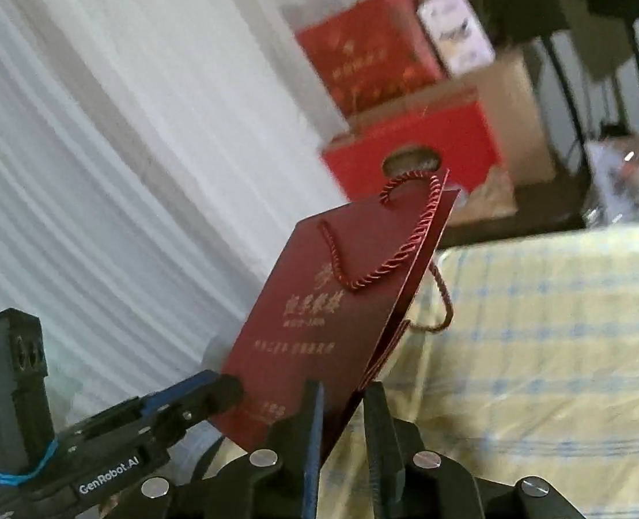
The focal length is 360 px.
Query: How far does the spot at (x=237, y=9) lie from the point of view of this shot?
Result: 0.546 metres
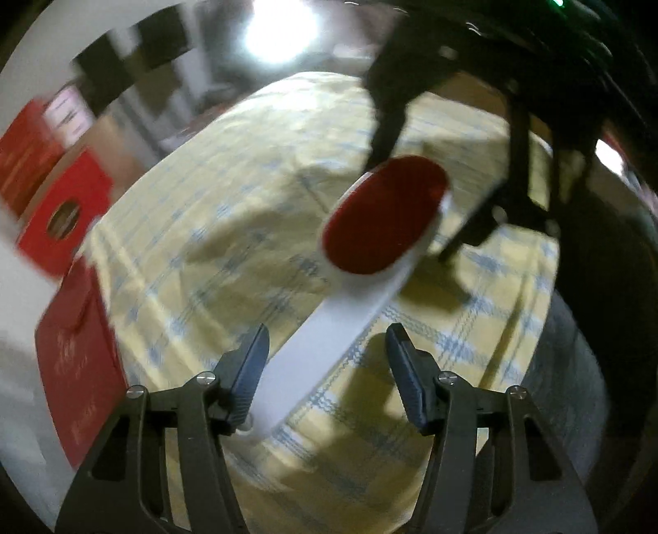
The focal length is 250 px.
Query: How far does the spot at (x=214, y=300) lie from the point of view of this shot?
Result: 0.155 metres
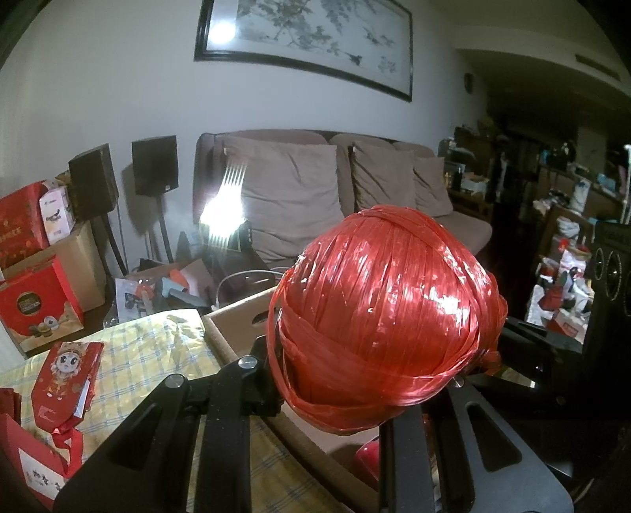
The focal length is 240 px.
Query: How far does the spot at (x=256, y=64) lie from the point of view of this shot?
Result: 0.917 metres
